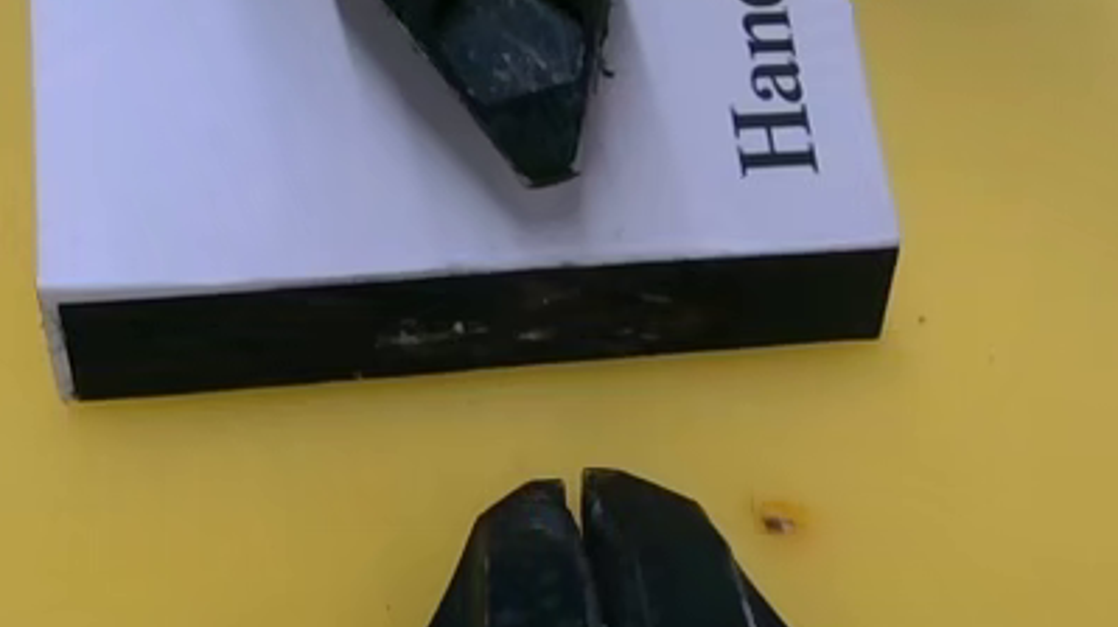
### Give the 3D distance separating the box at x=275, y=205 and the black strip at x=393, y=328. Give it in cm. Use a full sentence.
A string stretched from the box at x=275, y=205 to the black strip at x=393, y=328 would measure 1.6 centimeters.

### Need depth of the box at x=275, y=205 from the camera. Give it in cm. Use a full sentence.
The box at x=275, y=205 lies at roughly 10.3 centimeters from the camera.

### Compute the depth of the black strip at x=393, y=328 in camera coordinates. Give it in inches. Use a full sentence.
The depth of the black strip at x=393, y=328 is 4.2 inches.

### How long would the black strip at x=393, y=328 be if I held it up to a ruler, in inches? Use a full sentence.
The longest measurement of the black strip at x=393, y=328 is around 3.3 inches.

